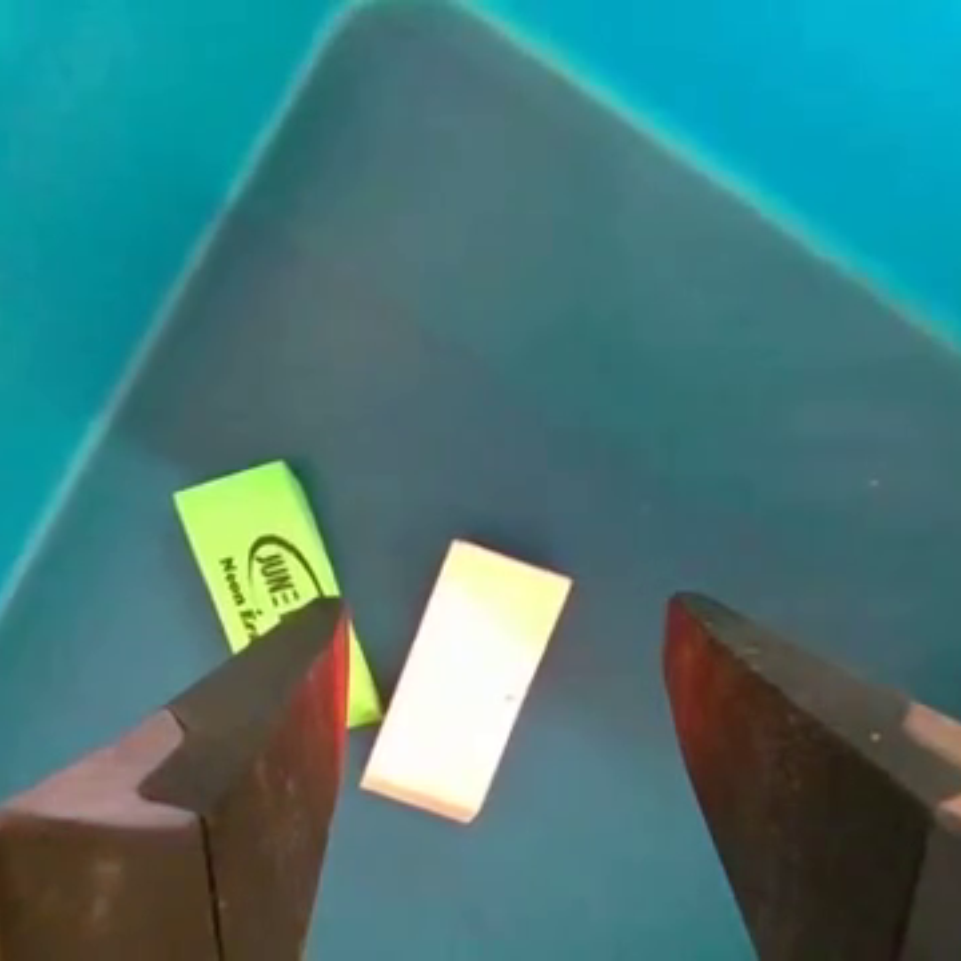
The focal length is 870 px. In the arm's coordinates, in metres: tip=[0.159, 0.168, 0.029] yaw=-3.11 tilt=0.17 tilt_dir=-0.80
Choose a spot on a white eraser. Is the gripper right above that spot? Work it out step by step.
White eraser: at (463, 676)
Going straight down, the gripper lands at: (524, 538)
Error right in the picture ≈ -0.010 m
Error up in the picture ≈ -0.023 m
Picture right, in the arm's axes = (cos(yaw), sin(yaw)) = (cos(-3.11), sin(-3.11)) = (-1.000, -0.032)
Picture up, in the arm's axes = (-sin(yaw), cos(yaw)) = (0.032, -1.000)
Move = error right × picture right + error up × picture up = -0.010 × (-1.000, -0.032) + (-0.023) × (0.032, -1.000) = (0.009, 0.023) m
Target = tip + move = (0.159, 0.168) + (0.009, 0.023) = (0.168, 0.191) m
Distance to move = √(0.009² + 0.023²) = 0.025 m
Lined up (within 0.02 m)? 0.025 ≥ 0.02, so no
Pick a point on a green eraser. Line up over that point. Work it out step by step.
Green eraser: at (265, 580)
Going straight down, the gripper lands at: (524, 538)
Error right in the picture ≈ -0.043 m
Error up in the picture ≈ -0.006 m
Picture right, in the arm's axes = (cos(yaw), sin(yaw)) = (cos(-3.11), sin(-3.11)) = (-1.000, -0.032)
Picture up, in the arm's axes = (-sin(yaw), cos(yaw)) = (0.032, -1.000)
Move = error right × picture right + error up × picture up = -0.043 × (-1.000, -0.032) + (-0.006) × (0.032, -1.000) = (0.043, 0.007) m
Target = tip + move = (0.159, 0.168) + (0.043, 0.007) = (0.202, 0.175) m
Distance to move = √(0.043² + 0.007²) = 0.044 m
Lined up to begin with (within 0.02 m)? 0.044 ≥ 0.02, so no
